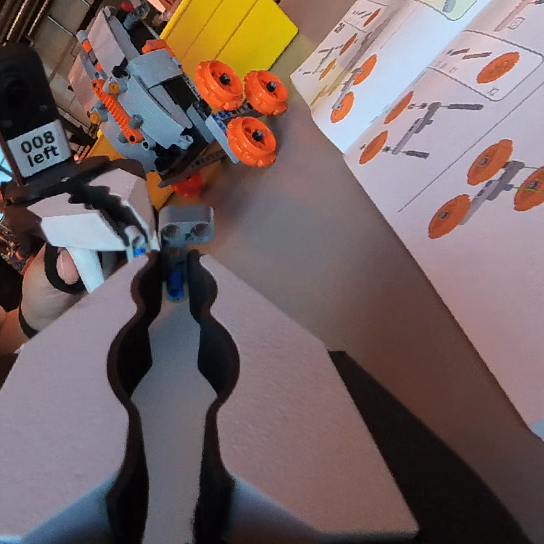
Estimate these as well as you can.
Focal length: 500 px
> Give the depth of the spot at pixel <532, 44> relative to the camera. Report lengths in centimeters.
19.8
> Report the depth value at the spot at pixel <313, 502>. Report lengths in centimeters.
6.9
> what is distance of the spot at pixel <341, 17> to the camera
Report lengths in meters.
0.419
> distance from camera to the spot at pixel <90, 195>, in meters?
0.285
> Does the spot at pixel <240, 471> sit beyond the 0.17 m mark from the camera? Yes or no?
no
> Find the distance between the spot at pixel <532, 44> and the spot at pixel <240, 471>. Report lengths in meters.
0.189
